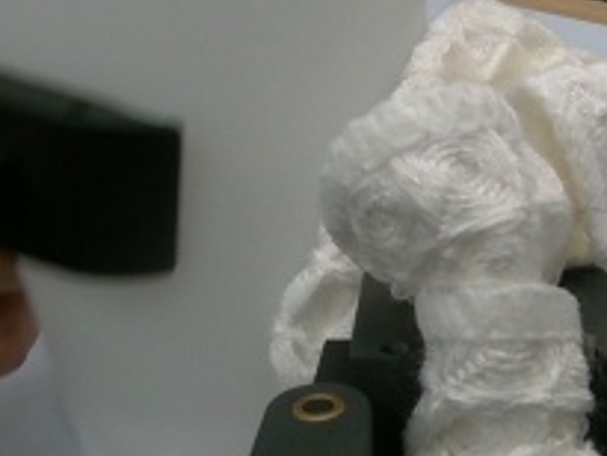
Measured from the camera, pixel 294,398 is 3 inches away.
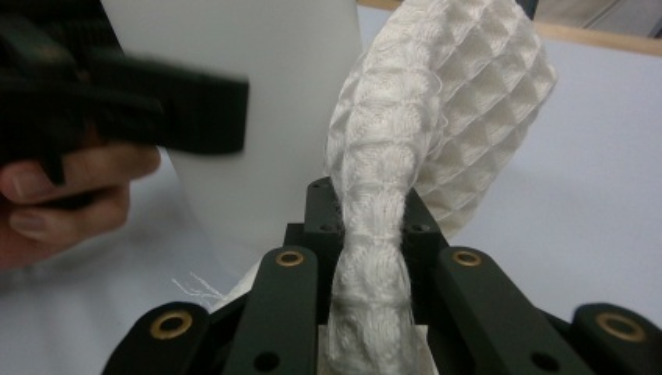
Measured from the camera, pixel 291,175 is 5 inches away.
